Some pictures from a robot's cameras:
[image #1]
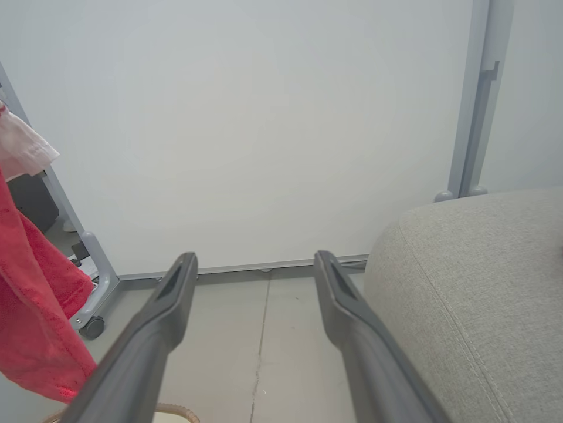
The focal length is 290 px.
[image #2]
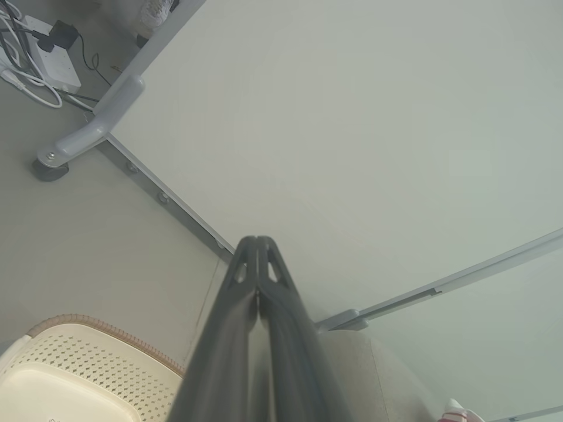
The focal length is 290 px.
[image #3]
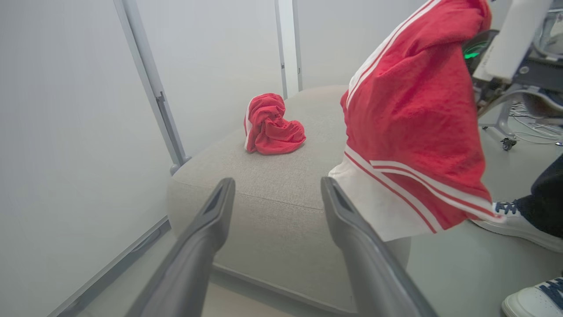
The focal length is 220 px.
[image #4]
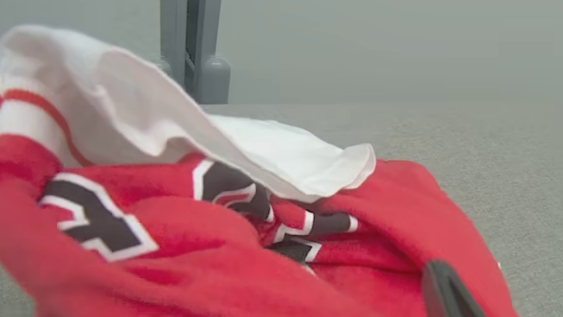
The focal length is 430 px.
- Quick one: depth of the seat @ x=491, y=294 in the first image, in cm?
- Estimated at 26.0 cm.
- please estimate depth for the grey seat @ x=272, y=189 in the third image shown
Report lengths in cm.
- Estimated at 38.3 cm.
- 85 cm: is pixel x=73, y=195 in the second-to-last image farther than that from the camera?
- no
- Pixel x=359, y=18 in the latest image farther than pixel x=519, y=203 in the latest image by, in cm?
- Around 33.3 cm deeper.
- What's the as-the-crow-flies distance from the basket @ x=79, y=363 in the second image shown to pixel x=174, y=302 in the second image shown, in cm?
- ~26.5 cm
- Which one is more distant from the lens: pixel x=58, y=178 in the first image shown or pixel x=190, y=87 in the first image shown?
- Pixel x=58, y=178 in the first image shown, I'd say.
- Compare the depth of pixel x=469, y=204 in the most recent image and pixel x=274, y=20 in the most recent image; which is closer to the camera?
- Pixel x=469, y=204 in the most recent image, by the look of it.
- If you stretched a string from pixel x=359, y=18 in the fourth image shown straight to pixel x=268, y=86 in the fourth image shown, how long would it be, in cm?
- Roughly 16.6 cm.
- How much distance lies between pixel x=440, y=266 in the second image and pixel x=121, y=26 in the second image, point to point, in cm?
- It comes to 143.2 cm.
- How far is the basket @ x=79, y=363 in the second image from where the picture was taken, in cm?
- 36.1 cm.
